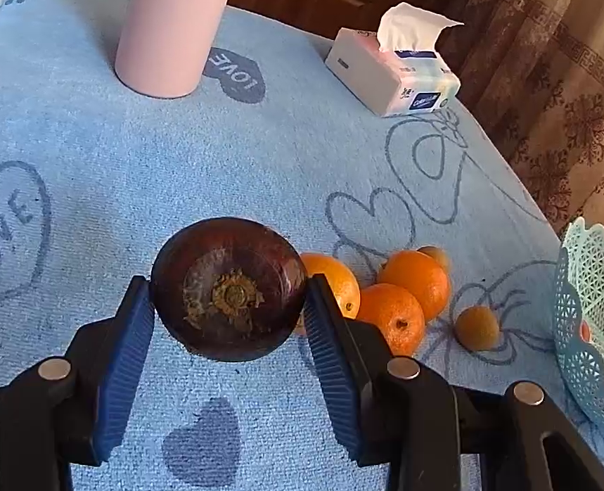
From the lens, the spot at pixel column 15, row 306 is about 5.6 in away.
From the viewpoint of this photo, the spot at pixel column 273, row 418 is 6.7 in away.
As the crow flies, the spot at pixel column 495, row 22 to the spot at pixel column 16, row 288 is 40.2 in.
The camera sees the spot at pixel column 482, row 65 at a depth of 34.6 in.
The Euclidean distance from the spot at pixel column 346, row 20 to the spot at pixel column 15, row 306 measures 49.7 in.
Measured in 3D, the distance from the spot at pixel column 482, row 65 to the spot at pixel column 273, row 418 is 37.5 in.
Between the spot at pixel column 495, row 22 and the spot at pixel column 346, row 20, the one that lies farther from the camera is the spot at pixel column 346, row 20.
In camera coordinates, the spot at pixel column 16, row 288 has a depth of 5.8 in.
